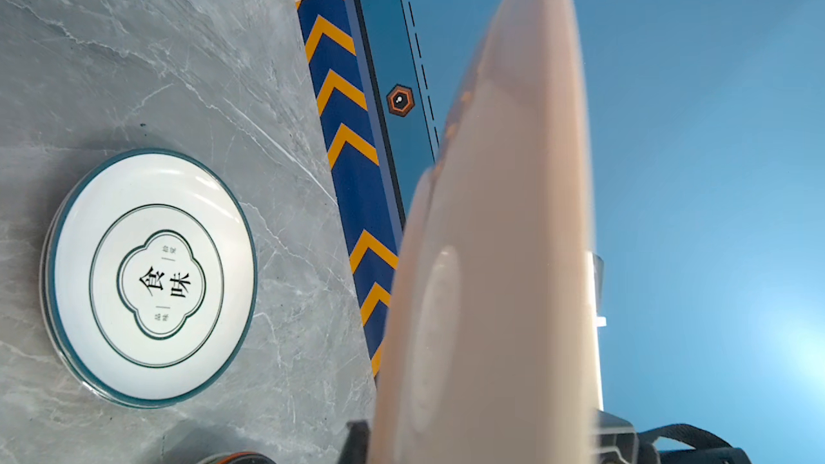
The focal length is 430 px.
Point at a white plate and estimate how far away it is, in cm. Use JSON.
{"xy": [147, 258], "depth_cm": 33.1}
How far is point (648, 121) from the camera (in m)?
0.55
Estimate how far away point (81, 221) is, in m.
0.28
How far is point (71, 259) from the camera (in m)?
0.28
